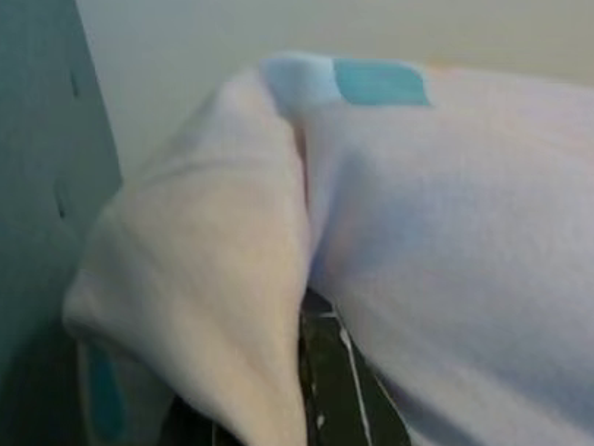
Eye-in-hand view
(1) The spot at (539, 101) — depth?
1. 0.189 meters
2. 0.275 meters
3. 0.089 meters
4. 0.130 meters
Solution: 4
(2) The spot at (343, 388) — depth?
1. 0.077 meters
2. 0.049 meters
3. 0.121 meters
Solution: 1
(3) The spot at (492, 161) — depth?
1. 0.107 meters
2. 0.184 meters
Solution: 1
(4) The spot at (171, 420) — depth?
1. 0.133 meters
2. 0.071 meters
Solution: 2
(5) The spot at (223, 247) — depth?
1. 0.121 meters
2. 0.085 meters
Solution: 2
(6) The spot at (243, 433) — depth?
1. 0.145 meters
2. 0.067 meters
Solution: 2
